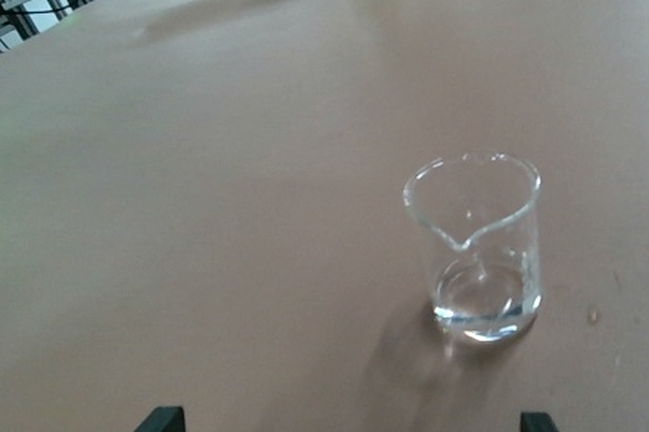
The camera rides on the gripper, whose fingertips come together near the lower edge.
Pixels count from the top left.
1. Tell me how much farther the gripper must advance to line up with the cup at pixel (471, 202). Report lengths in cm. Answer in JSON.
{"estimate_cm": 13.2}
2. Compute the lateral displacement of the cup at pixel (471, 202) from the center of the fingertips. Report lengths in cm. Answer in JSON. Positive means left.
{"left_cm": -5.1}
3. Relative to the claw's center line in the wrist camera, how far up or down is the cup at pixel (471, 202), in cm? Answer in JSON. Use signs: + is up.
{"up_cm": 5.2}
